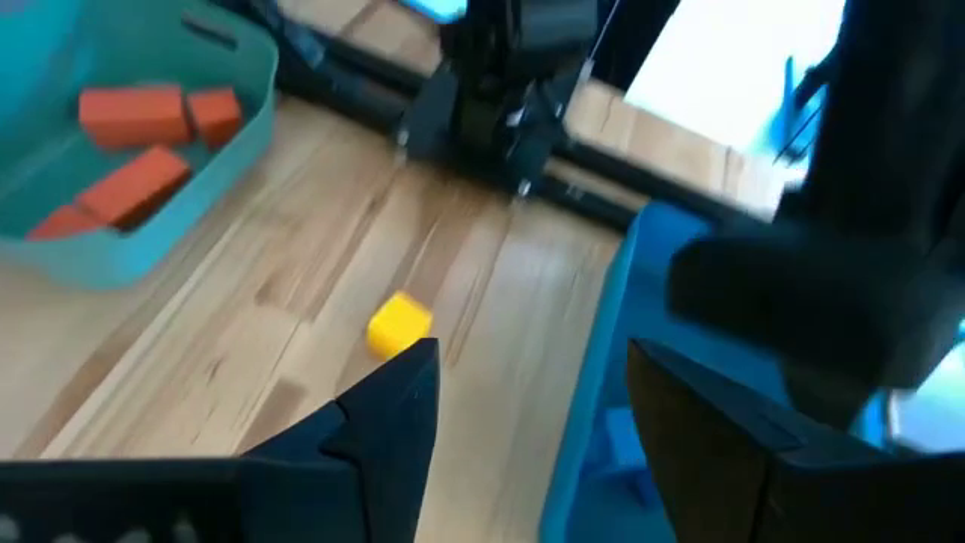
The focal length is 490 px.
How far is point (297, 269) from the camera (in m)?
0.34
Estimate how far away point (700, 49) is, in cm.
222.3
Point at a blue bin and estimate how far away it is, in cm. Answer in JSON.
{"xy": [79, 44], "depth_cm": 33.8}
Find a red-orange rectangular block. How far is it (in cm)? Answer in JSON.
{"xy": [131, 115], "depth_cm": 33.7}
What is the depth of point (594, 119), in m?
0.49
